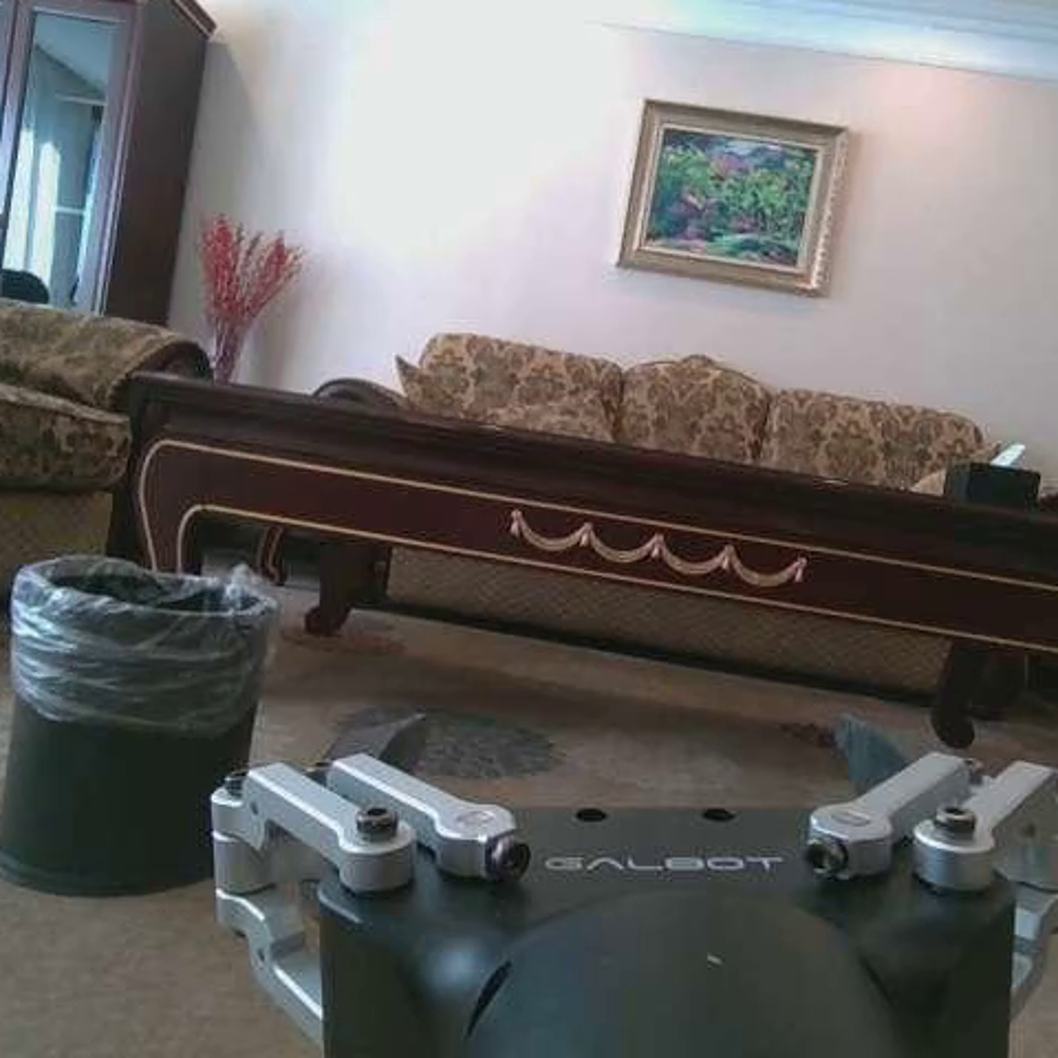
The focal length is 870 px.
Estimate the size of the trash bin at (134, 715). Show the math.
Physical size ≈ 33.6 cm
Edges: (118, 894), (147, 571)
Size in pixels = √((147 - 118)² + (894 - 571)²) = 324 px
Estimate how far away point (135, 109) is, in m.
3.110
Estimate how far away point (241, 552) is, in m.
3.102
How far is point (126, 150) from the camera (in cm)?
309.6
